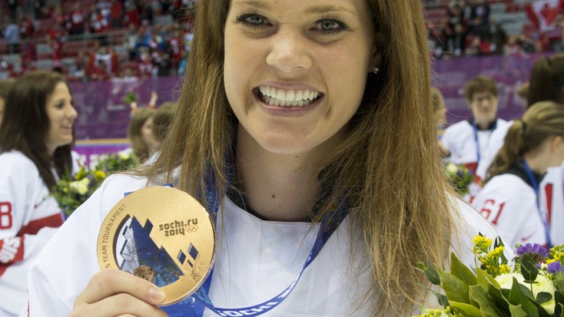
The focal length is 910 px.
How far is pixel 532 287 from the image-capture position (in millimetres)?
1145

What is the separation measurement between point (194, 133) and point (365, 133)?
0.26m

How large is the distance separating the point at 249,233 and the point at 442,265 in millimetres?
277

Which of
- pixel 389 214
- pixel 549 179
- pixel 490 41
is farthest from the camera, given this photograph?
pixel 490 41

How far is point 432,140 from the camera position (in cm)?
140

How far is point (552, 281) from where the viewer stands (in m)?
1.15

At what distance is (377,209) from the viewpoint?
1320 mm

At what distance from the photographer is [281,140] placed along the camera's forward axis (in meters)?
1.27

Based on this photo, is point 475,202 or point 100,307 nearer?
point 100,307

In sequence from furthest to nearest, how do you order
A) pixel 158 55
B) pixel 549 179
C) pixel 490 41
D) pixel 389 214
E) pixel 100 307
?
pixel 158 55, pixel 490 41, pixel 549 179, pixel 389 214, pixel 100 307

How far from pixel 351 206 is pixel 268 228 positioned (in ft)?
0.41

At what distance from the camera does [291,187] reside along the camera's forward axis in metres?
1.39

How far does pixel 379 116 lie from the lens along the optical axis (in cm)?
138

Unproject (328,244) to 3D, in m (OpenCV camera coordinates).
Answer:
(0.07, 0.12, 1.32)

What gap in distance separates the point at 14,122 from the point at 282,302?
258 cm

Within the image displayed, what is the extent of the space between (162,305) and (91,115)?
1401 cm

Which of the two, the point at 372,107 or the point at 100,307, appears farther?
the point at 372,107

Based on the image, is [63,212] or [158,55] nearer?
[63,212]

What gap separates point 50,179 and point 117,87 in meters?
11.4

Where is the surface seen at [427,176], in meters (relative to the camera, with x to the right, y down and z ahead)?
(0.21, 0.03, 1.37)

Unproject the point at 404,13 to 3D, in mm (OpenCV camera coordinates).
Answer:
(170, -204, 1324)

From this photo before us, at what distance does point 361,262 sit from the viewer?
1.29 metres

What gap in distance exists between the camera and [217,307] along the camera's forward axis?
4.13ft
